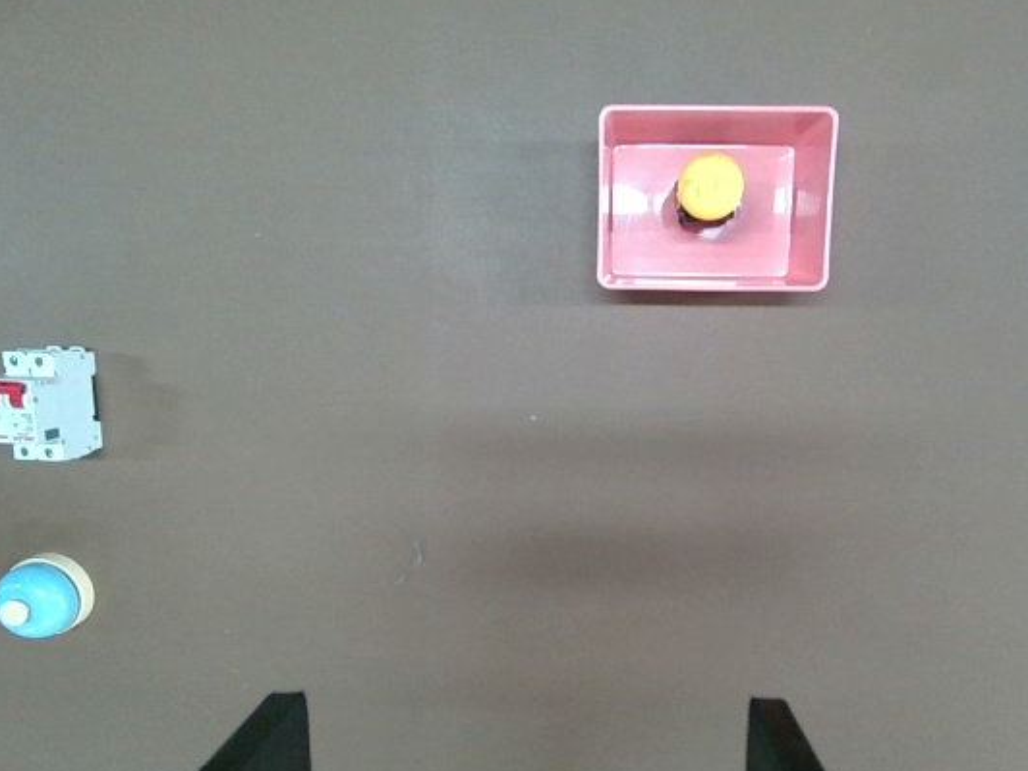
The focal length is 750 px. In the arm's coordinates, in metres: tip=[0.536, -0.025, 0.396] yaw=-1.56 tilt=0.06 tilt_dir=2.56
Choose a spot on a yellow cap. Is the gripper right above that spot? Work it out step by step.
Yellow cap: pixel (710, 182)
Spot straight below the gripper: (582, 436)
Error right in the picture ≈ 0.080 m
Error up in the picture ≈ 0.165 m
Picture right, in the arm's axes = (cos(yaw), sin(yaw)) = (cos(-1.56), sin(-1.56)) = (0.011, -1.000)
Picture up, in the arm's axes = (-sin(yaw), cos(yaw)) = (1.000, 0.011)
Move = error right · picture right + error up · picture up = 0.080 · (0.011, -1.000) + 0.165 · (1.000, 0.011) = (0.166, -0.078) m
New position = tip + move = (0.536, -0.025) + (0.166, -0.078) = (0.702, -0.103) m
Length of the move = √(0.166² + (-0.078)²) = 0.183 m
Lined up (within 0.02 m)? 0.183 ≥ 0.02, so no
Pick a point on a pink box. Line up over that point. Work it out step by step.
Pink box: pixel (775, 244)
Spot straight below the gripper: (582, 436)
Error right in the picture ≈ 0.139 m
Error up in the picture ≈ 0.138 m
Picture right, in the arm's axes = (cos(yaw), sin(yaw)) = (cos(-1.56), sin(-1.56)) = (0.011, -1.000)
Picture up, in the arm's axes = (-sin(yaw), cos(yaw)) = (1.000, 0.011)
Move = error right · picture right + error up · picture up = 0.139 · (0.011, -1.000) + 0.138 · (1.000, 0.011) = (0.140, -0.137) m
New position = tip + move = (0.536, -0.025) + (0.140, -0.137) = (0.676, -0.162) m
Length of the move = √(0.140² + (-0.137)²) = 0.196 m
Lined up before the move (within 0.02 m)? 0.196 ≥ 0.02, so no
